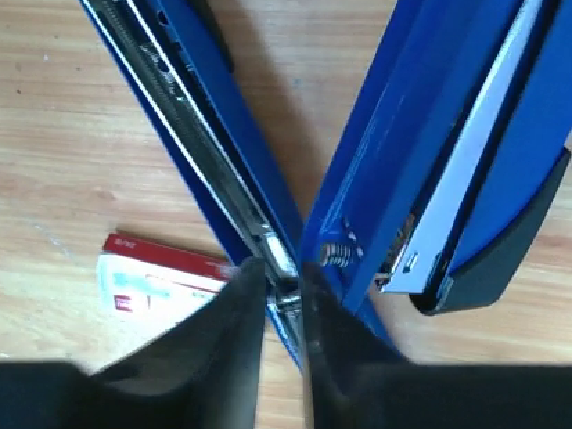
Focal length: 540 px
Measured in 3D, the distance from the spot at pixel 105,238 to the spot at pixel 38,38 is 8.6 cm.
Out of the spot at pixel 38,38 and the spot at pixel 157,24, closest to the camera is the spot at pixel 157,24.
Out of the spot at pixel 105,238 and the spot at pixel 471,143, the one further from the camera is the spot at pixel 105,238.
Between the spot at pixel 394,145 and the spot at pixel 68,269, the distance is 17.5 cm.
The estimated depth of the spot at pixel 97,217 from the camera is 22.8 cm.
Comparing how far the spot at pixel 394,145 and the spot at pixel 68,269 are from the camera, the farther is the spot at pixel 68,269.
